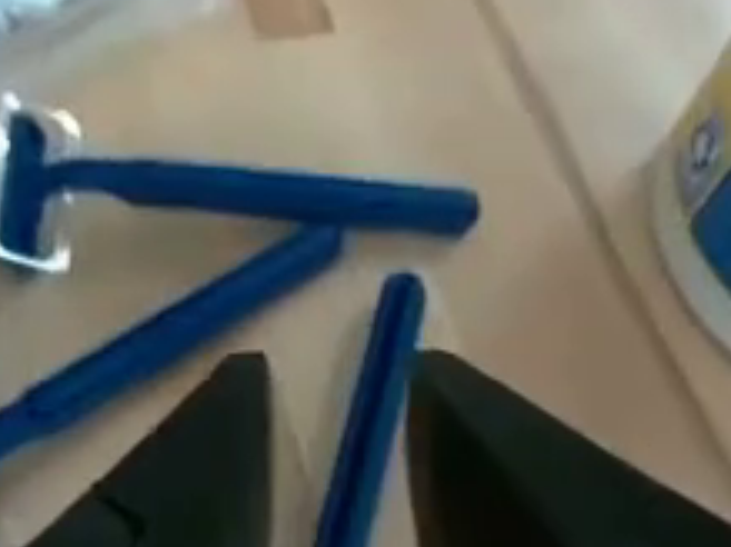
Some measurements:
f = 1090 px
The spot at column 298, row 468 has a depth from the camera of 234 millimeters.
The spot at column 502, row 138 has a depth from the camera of 293 millimeters.
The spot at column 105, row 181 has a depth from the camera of 248 millimeters.
